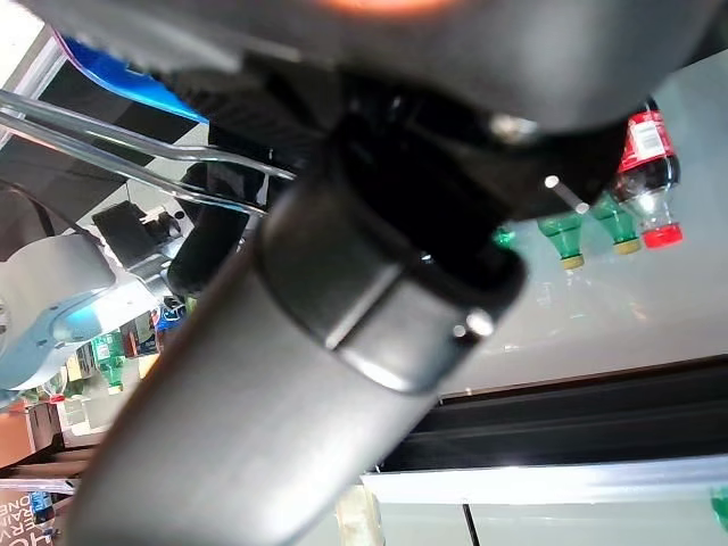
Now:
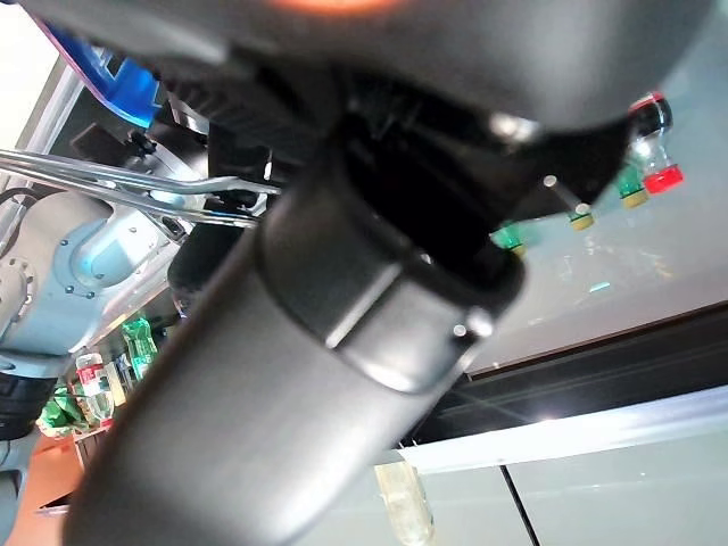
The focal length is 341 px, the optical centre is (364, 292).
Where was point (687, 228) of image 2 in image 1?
[673, 282]
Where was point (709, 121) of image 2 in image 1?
[709, 180]
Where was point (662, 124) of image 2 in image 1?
[669, 180]
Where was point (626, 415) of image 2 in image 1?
[593, 472]
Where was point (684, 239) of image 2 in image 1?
[668, 292]
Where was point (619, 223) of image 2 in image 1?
[607, 267]
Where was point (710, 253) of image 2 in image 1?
[691, 309]
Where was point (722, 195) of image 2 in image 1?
[711, 254]
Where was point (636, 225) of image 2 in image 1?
[623, 272]
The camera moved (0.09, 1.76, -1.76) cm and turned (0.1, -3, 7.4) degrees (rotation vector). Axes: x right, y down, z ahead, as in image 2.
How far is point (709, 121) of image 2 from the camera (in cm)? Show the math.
Same point in image 1: (709, 180)
Lens distortion: too large to triangulate
Depth by eye ≈ 41.5 cm
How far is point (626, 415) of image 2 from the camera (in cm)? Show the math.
Same point in image 1: (593, 472)
Lens distortion: small
Corrected for the turn = (593, 472) rotated by (-0.1, 3, -7.4) degrees = (643, 446)
Parallax in y = 446 − 415 = 31 px
Pixels from centre = 446 − 292 = 154 px
Depth = (focal length × move down − pixels from centre × move ahead) / parallax = (341 × 1.76 − 154 × (-1.76)) / 31 = (600.16 − (-271.04)) / 31 = 871.2 / 31 = 28.1 cm
